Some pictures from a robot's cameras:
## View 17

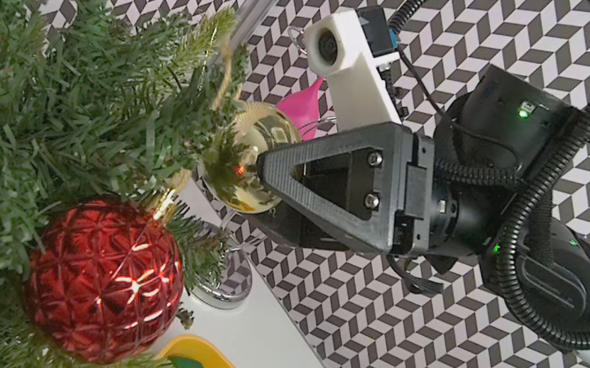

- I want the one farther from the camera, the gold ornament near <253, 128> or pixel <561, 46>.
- Pixel <561, 46>.
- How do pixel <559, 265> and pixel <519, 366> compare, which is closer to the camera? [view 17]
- Pixel <559, 265>.
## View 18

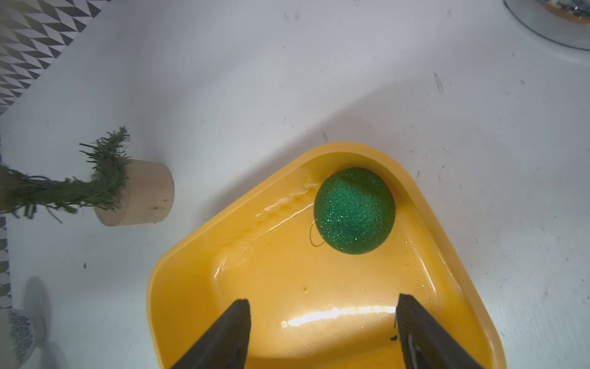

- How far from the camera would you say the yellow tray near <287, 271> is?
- 20.2 centimeters.
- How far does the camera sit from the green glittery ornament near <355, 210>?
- 13.4 centimeters.
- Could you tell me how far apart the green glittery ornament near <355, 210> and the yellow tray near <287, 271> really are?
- 10.4 centimeters.
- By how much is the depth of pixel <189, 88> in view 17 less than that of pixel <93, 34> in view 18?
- 17.1 centimeters.
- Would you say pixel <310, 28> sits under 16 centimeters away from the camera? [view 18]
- Nope.
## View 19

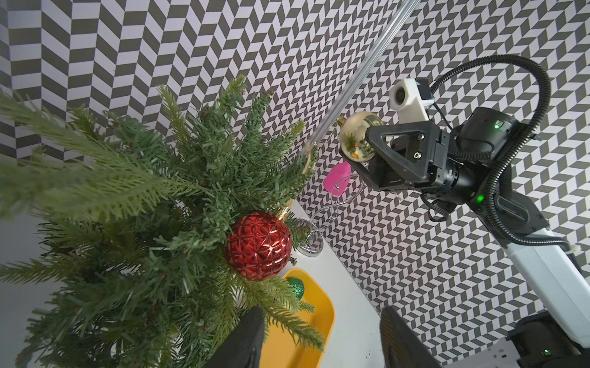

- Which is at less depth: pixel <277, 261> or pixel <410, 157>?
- Pixel <277, 261>.
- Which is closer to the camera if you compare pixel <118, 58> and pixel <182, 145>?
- Pixel <182, 145>.
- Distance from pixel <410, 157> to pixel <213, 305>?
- 23.9 centimeters.
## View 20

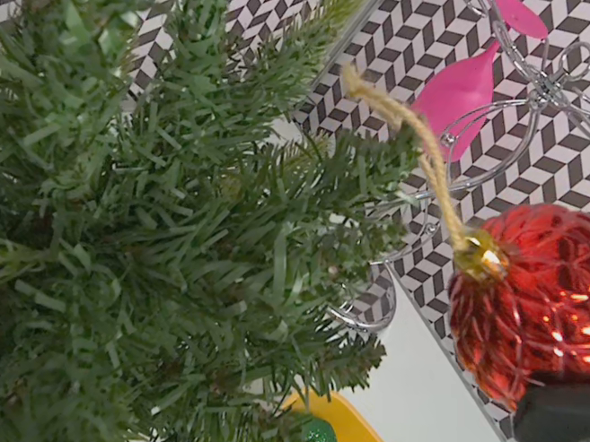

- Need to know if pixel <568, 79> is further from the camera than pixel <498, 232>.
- Yep.
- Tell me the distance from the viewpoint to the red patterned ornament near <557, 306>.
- 15.3 centimeters.
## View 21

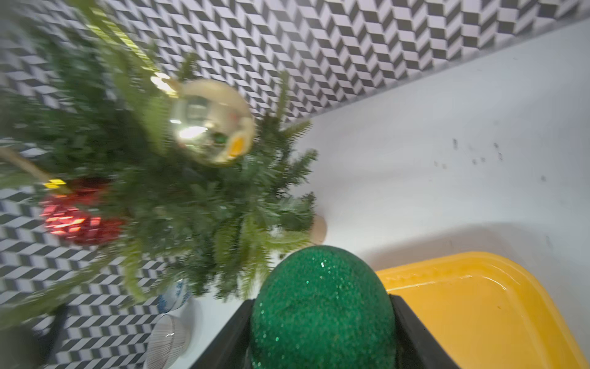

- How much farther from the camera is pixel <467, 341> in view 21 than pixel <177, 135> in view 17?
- 8.6 centimeters.
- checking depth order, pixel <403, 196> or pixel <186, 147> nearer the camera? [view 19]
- Pixel <186, 147>.
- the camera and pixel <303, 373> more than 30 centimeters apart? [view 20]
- Nope.
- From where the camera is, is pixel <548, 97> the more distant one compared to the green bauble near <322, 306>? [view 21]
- Yep.
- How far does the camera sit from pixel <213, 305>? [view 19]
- 15.3 centimeters.
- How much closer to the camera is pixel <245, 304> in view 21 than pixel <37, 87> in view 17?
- 8.3 centimeters.
